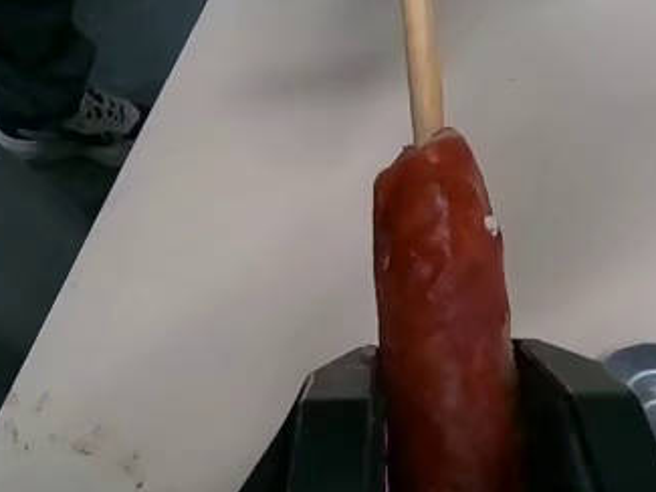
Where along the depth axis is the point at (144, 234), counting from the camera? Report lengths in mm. 206 millimeters
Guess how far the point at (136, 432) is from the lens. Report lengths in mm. 176 millimeters
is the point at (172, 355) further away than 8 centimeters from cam yes
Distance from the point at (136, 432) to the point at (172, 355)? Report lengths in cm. 1.9 centimeters
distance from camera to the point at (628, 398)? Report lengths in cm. 7.4 centimeters
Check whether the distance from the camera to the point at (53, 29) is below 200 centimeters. yes
